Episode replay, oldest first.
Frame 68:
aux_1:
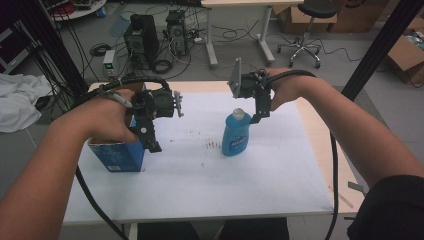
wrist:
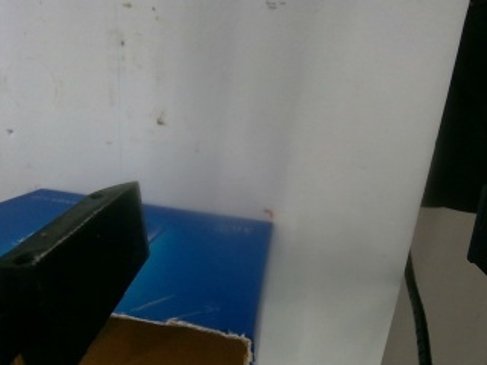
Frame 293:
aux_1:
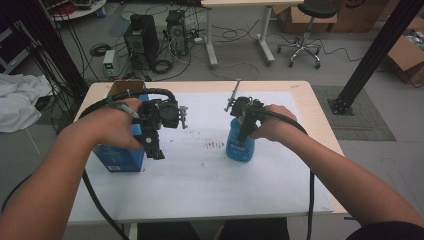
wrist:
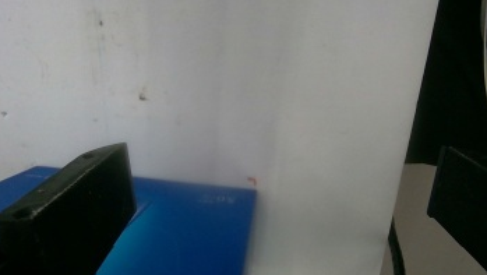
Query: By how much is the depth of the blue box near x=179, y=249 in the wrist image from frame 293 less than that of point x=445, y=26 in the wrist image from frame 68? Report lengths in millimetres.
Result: 46 mm
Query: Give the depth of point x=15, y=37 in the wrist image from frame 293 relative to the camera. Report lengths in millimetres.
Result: 297 mm
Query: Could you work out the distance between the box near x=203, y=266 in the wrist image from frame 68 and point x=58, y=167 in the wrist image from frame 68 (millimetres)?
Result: 206 mm
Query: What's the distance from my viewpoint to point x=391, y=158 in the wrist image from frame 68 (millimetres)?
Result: 298 mm
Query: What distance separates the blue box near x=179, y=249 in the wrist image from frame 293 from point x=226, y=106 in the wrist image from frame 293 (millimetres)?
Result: 137 mm
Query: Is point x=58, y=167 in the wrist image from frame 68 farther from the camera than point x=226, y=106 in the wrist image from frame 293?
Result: yes
